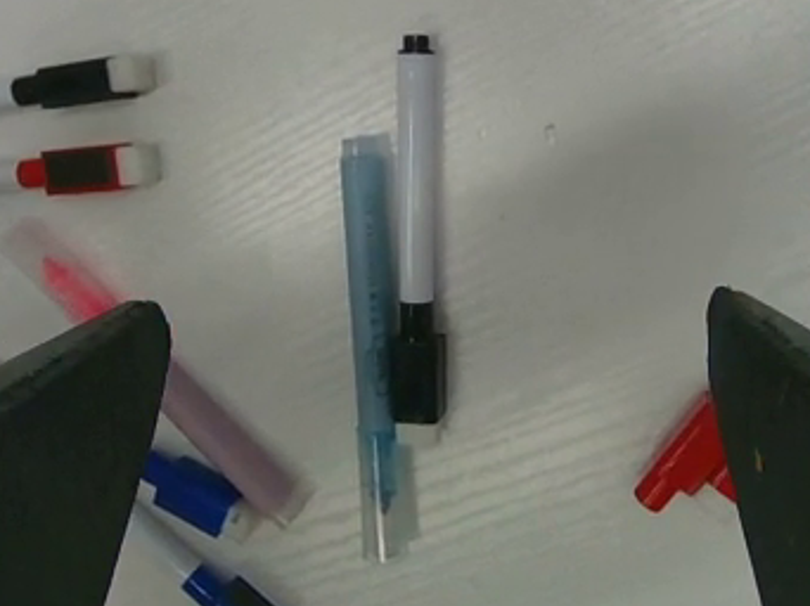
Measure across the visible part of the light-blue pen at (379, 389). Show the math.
Physical size ≈ 12.2 cm
Endpoints: (365, 136), (390, 559)
Size in the image = √((390 - 365)² + (559 - 136)²) = 424 px
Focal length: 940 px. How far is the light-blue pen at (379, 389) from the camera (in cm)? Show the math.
Depth = focal length × physical size / size in the image = 940 × 12.2 / 424 = 27.0 cm
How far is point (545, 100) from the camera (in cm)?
24.5
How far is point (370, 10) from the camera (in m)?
0.251
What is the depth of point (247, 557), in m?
0.280
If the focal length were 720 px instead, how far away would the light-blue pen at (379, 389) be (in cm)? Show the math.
Depth = focal length × physical size / size in the image = 720 × 12.2 / 424 = 20.7 cm
